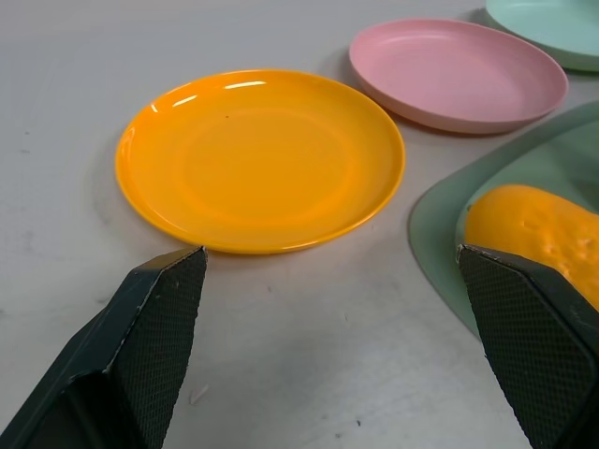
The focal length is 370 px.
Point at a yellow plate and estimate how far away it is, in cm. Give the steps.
Pixel: (253, 161)
Endpoints: (116, 161), (404, 161)
Apparent size = 404 - 116 = 288 px
Real size: about 19.1 cm
Distance from the camera = focal length * real size / apparent size = 370 * 19.1 / 288 = 24.5 cm
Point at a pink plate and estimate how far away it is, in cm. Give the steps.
Pixel: (459, 77)
Endpoints: (351, 59), (564, 94)
Apparent size = sqrt((564 - 351)^2 + (94 - 59)^2) = 216 px
Real size: about 18.2 cm
Distance from the camera = focal length * real size / apparent size = 370 * 18.2 / 216 = 31.2 cm
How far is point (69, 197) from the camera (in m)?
0.241
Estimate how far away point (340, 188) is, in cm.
24.8
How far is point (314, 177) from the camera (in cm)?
25.7
